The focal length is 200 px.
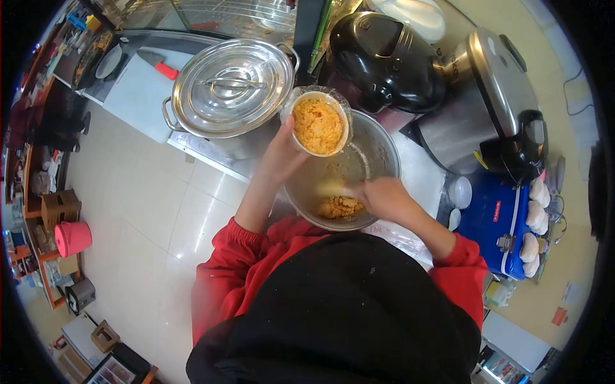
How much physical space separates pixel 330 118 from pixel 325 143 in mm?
38

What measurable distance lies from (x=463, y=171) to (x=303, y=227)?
1.754ft

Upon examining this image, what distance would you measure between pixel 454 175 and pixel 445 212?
125 mm

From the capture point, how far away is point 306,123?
0.277m

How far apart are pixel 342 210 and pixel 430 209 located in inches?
12.03

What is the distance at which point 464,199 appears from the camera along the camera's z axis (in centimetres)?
48.8

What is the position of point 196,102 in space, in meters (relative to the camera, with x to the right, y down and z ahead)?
(-0.190, -0.157, 0.288)

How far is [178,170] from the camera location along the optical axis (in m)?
1.182

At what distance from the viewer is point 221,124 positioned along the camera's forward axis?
0.289m

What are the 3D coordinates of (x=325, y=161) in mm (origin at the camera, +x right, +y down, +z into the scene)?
(56, -73, 488)

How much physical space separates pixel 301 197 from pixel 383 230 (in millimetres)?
237

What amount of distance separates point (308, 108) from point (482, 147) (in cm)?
38.2

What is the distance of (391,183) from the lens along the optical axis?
1.024 feet

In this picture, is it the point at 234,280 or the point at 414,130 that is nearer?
the point at 234,280

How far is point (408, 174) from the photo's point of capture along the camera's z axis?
1.725 feet

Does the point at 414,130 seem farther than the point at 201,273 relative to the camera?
Yes

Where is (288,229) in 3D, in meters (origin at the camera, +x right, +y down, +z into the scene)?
(-0.031, 0.084, 0.421)

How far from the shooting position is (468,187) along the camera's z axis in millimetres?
494

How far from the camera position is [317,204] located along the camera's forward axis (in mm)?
439

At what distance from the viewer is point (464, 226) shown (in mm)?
493
